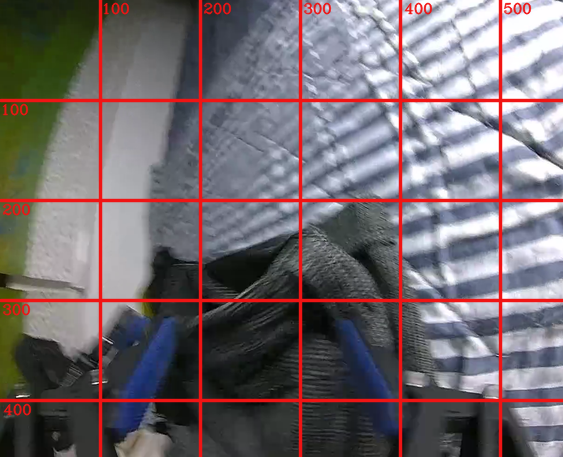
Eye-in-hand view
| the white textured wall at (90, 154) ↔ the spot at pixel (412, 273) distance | 807 mm |
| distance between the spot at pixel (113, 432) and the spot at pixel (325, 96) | 274 mm |
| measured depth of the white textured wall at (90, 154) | 647 mm |
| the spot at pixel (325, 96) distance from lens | 246 mm |
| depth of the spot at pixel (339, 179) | 225 mm |
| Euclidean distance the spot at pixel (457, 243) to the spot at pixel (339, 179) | 110 mm |
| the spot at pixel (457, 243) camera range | 140 mm |
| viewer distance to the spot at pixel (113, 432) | 45 mm |
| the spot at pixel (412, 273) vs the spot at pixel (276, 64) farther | the spot at pixel (276, 64) |
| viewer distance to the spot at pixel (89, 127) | 645 mm |
